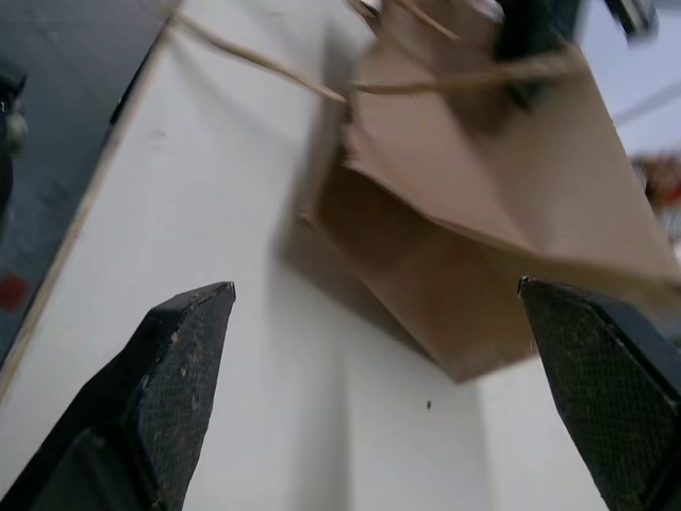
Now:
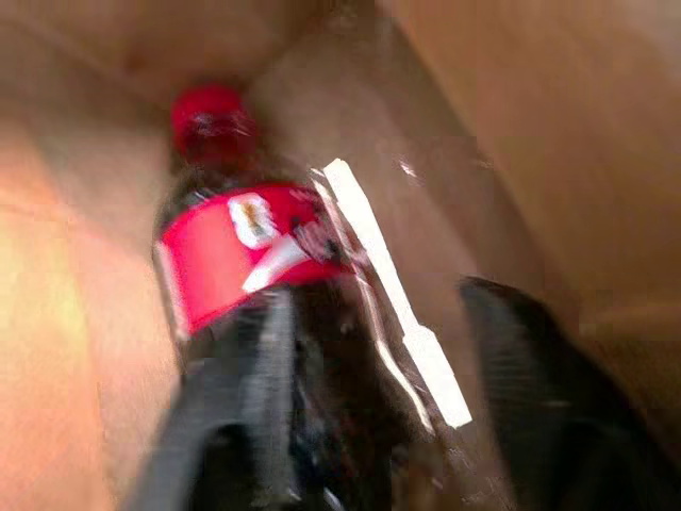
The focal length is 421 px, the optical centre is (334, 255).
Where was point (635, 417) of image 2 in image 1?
on the gripper
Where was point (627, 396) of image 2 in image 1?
on the gripper
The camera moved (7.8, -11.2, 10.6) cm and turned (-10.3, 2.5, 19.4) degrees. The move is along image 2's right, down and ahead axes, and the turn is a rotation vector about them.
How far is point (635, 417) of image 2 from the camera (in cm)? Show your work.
In image 1: it moves with the camera, so can't triangulate
Depth by eye ≈ 6.2 cm
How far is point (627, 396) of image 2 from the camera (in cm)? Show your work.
In image 1: it moves with the camera, so can't triangulate
Depth by eye ≈ 6.5 cm
